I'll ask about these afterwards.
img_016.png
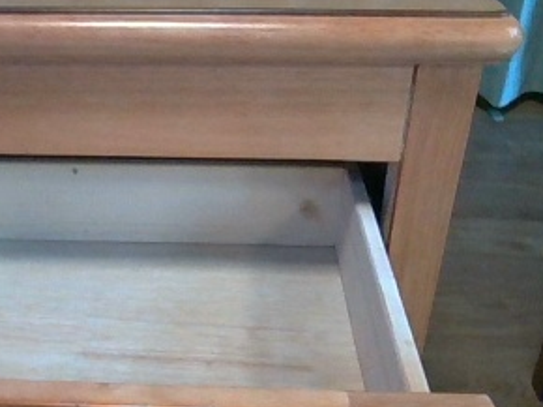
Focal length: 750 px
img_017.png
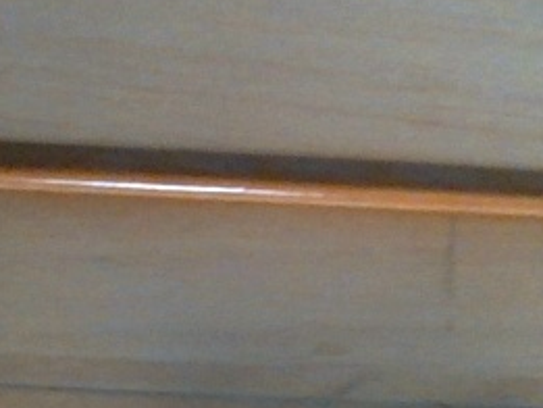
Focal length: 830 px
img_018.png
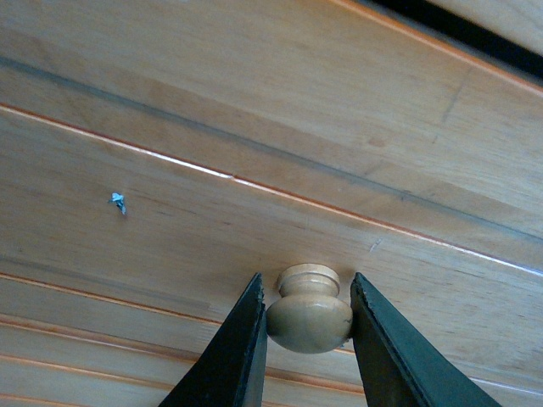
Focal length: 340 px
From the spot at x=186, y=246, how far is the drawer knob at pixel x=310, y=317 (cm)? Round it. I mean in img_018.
4
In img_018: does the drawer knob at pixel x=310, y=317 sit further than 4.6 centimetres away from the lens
Yes.
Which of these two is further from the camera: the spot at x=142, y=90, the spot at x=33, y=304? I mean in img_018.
spot at x=33, y=304
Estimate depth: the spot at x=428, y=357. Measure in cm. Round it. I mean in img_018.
7
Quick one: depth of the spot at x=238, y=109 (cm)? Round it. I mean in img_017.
7
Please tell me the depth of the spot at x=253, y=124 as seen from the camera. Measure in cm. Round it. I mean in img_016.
45
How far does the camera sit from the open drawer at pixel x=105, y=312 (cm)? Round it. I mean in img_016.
49
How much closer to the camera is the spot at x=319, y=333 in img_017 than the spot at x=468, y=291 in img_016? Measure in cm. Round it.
98
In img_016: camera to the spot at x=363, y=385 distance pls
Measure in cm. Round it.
45
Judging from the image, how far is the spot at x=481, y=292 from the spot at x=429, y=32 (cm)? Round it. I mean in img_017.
3
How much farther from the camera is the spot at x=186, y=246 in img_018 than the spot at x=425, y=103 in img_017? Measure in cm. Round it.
3
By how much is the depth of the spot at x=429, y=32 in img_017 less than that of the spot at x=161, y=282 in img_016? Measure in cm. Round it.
46
